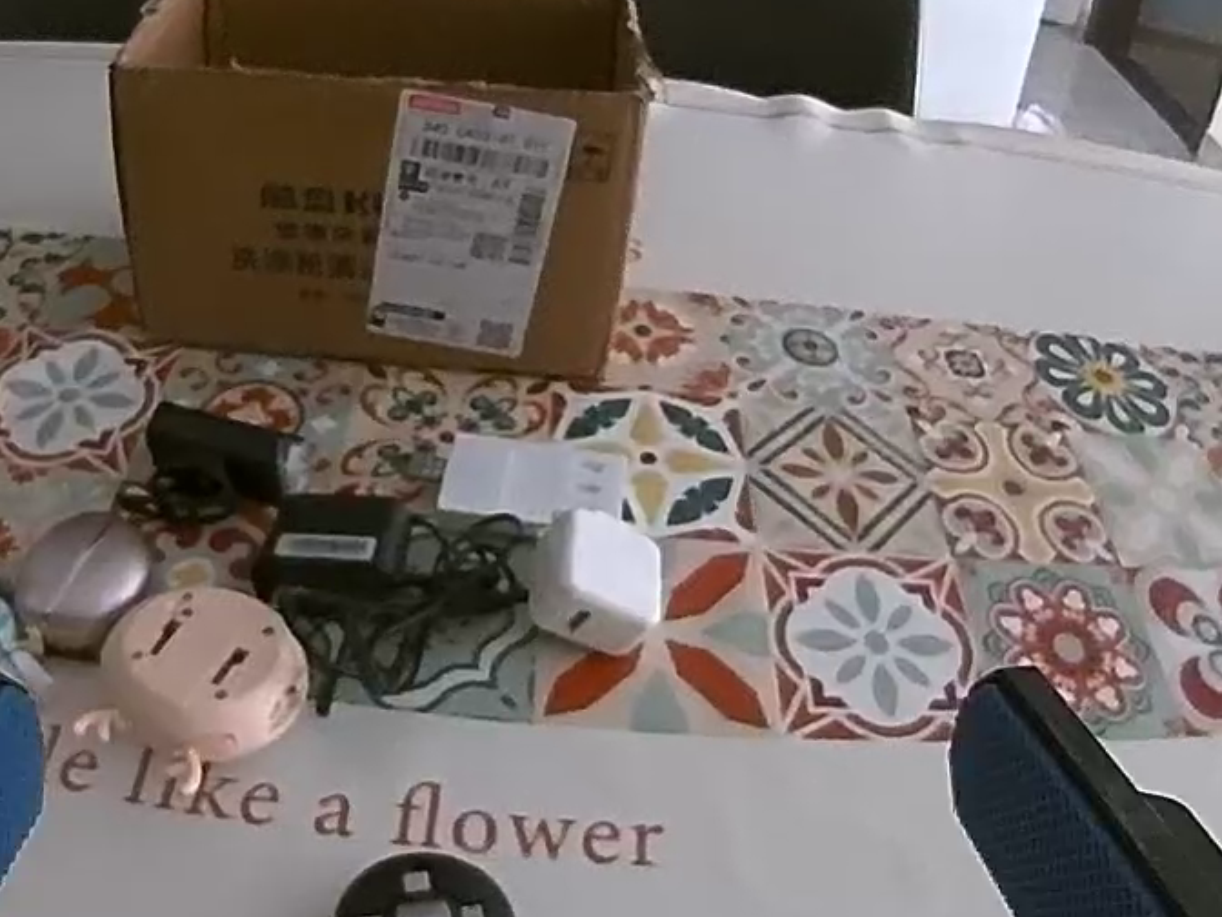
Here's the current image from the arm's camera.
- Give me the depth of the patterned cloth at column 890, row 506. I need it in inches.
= 19.4
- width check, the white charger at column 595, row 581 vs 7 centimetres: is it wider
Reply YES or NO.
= NO
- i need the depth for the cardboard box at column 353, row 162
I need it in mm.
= 481
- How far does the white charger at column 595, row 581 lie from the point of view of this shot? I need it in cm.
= 40.2
